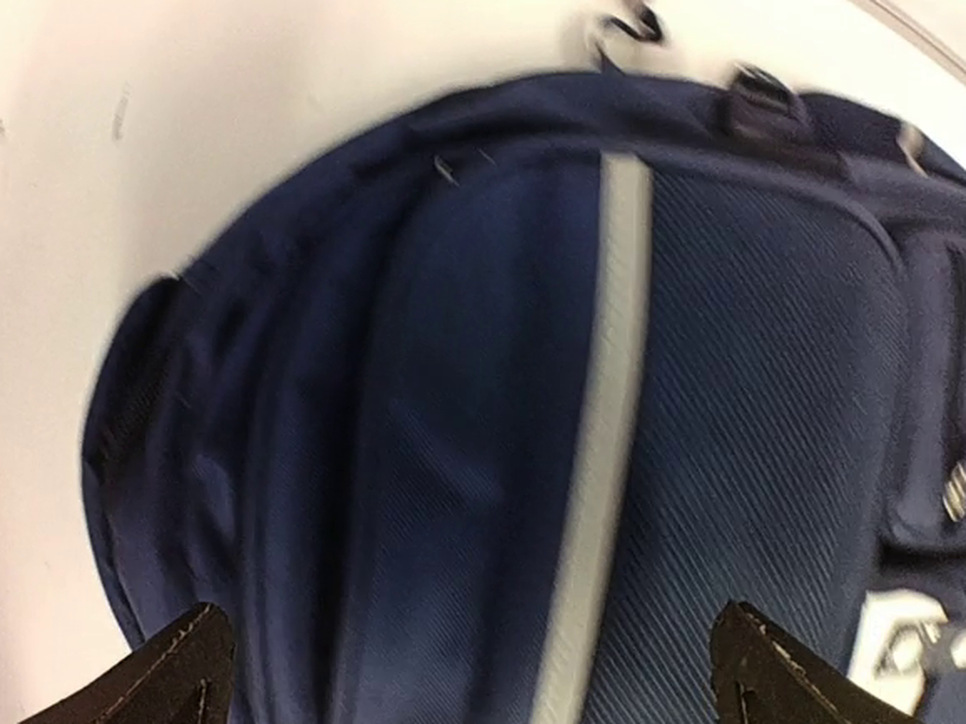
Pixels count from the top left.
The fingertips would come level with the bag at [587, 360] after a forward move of 0.068m.
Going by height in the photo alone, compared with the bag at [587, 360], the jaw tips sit lower.
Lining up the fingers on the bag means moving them 0.028m right and 0.022m up.
